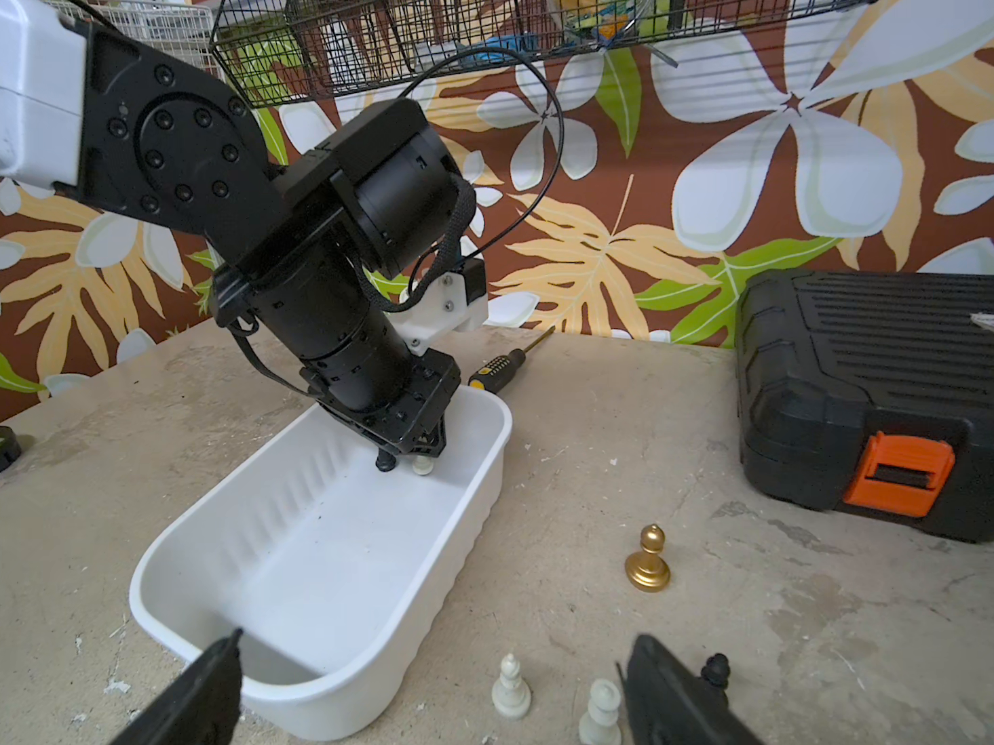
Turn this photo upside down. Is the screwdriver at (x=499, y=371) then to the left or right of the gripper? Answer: left
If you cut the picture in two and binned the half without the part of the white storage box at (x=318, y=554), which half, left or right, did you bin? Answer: right
